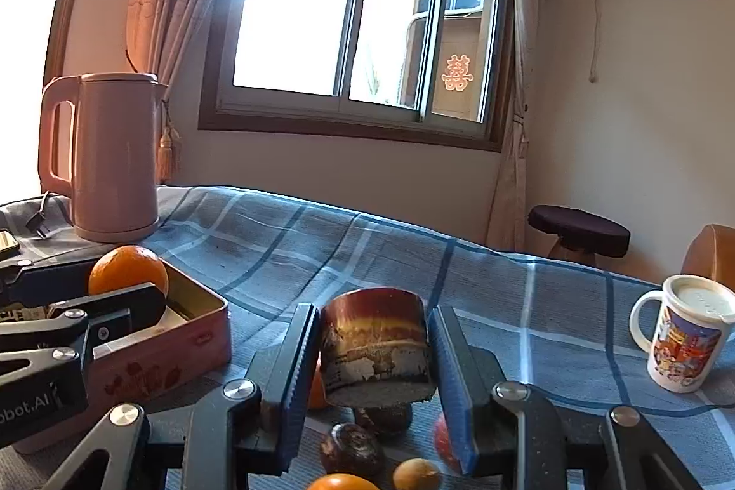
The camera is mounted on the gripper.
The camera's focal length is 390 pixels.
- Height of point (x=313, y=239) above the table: 0.024 m
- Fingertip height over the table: 0.130 m
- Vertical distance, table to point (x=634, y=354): 0.000 m
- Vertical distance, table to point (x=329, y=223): 0.039 m
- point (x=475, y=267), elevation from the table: 0.034 m
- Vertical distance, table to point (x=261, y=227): 0.023 m
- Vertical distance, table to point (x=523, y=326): 0.000 m
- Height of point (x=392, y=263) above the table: 0.023 m
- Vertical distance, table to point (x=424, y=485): 0.017 m
